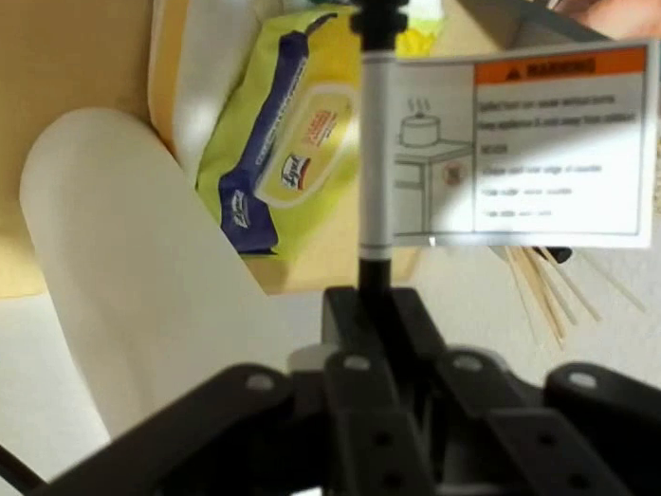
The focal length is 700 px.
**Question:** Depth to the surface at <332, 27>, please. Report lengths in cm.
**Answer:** about 45.1 cm

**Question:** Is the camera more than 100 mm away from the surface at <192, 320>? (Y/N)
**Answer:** Y

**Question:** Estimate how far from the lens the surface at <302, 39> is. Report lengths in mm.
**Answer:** about 446 mm

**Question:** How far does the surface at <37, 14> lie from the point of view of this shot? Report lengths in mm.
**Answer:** about 402 mm

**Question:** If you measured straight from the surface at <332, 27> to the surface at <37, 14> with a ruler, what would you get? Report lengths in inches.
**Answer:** about 7.1 in

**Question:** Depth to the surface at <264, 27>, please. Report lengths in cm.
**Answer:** about 44.0 cm

